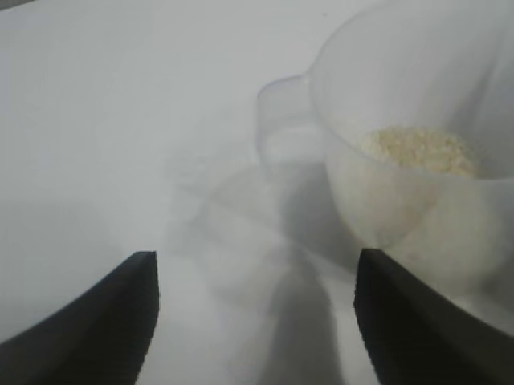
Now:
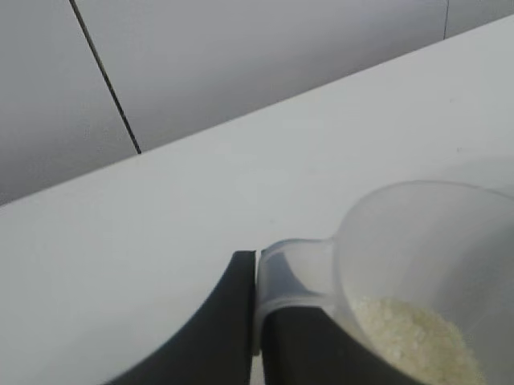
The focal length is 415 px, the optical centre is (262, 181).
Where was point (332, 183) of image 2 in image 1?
out of view
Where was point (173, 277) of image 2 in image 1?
[222, 43]
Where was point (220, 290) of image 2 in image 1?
on the gripper
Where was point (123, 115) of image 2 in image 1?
out of view
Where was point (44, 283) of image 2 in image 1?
[110, 36]
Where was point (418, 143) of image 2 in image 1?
out of view
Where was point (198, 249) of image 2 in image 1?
[251, 22]
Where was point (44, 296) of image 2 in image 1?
[109, 46]
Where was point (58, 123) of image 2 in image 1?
out of view
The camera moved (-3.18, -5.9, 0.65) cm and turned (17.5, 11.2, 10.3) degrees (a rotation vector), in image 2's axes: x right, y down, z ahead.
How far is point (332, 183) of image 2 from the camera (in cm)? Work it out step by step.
Match in image 1: out of view, so can't triangulate
Depth ≈ 31.2 cm
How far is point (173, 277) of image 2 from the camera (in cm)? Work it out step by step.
Match in image 1: (222, 43)
Lens distortion: small
Without the rotation = (222, 43) rotated by (-17.5, -11.2, -10.3) degrees = (128, 188)
Parallax in y = 188 - 277 = -89 px
Pixels from centre = 188 - 181 = 7 px
Depth = (focal length · move down - pixels from centre · move ahead) / parallax = (415 · (-5.9) - 7 · 0.65) / (-89) = (-2448.5 - 4.55) / (-89) = -2453.05 / (-89) = 27.6 cm
